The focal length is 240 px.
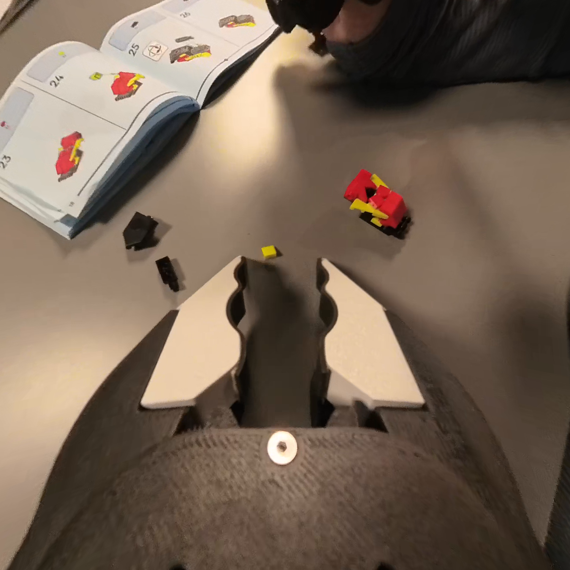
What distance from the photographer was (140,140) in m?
0.157

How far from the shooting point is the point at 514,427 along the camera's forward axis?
135 mm

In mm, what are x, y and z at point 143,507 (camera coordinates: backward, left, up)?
(-42, 25, -39)

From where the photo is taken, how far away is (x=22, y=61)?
19.1 cm

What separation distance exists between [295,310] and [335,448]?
0.326 ft

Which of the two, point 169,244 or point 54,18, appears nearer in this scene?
point 169,244

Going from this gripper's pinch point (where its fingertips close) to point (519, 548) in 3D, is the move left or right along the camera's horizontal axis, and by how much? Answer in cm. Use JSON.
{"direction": "right", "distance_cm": 4.0}

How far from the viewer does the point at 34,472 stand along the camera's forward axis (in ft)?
0.379

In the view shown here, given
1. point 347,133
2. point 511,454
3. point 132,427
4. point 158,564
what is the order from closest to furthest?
1. point 158,564
2. point 132,427
3. point 511,454
4. point 347,133

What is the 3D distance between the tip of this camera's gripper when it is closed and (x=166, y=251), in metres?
0.076

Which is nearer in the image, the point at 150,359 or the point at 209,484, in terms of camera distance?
the point at 209,484

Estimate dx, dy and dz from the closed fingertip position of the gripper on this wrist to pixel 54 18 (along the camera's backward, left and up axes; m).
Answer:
(-0.055, 0.199, 0.215)

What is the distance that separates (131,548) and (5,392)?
0.490ft

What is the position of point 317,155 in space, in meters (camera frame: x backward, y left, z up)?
(-0.184, -0.025, 0.099)

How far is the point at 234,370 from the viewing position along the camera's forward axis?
0.230ft

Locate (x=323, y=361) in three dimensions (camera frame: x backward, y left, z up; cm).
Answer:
(-8.0, -1.3, -2.6)

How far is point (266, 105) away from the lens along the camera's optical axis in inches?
7.67

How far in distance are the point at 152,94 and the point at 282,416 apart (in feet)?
0.719

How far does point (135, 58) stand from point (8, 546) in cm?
31.2

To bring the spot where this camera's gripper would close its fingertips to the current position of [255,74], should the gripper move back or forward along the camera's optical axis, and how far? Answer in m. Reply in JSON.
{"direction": "forward", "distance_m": 0.052}

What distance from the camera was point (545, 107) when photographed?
0.703 feet

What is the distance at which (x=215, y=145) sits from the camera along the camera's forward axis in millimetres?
180

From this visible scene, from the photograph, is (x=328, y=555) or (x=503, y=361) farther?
(x=503, y=361)

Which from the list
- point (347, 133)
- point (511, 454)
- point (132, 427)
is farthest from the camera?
point (347, 133)

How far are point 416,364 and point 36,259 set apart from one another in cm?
20.9

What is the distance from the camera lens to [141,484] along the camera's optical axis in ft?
0.147

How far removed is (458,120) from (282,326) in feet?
0.755
